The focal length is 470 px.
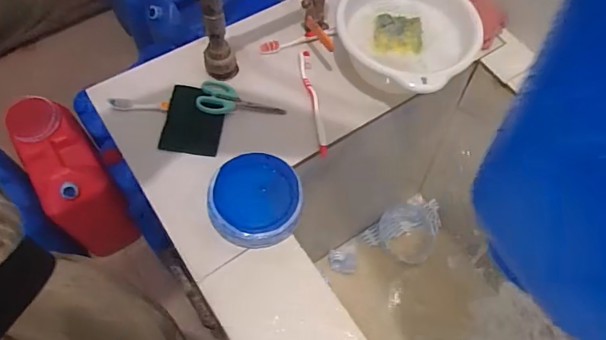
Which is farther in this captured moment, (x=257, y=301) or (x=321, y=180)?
(x=321, y=180)

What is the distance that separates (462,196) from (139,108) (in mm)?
689

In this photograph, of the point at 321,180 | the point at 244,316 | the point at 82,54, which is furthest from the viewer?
the point at 82,54

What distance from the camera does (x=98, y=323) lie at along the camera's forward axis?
1.219ft

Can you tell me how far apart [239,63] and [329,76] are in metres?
0.138

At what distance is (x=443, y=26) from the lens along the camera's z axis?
734mm

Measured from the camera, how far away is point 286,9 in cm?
75.3

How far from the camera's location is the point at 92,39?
6.199 ft

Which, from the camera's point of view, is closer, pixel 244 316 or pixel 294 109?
pixel 244 316

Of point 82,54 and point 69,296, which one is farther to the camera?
point 82,54

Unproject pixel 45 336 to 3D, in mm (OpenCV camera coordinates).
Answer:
(-176, 113, 317)

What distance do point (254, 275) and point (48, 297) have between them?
0.837 ft

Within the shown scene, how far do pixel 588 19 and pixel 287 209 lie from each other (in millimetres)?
409

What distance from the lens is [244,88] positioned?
0.683 m

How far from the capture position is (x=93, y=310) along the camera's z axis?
14.83 inches

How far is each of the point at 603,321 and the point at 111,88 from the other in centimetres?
63.6

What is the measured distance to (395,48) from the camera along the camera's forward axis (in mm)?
680

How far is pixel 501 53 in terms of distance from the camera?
745 millimetres

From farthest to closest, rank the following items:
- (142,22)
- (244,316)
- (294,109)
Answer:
(142,22), (294,109), (244,316)

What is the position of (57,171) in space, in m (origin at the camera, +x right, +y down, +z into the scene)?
(-0.586, 0.004, 1.109)

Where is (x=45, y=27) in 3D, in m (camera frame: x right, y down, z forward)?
(-0.956, -0.529, 1.727)

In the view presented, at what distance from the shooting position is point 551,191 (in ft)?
0.899

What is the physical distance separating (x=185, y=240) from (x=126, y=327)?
0.649 ft
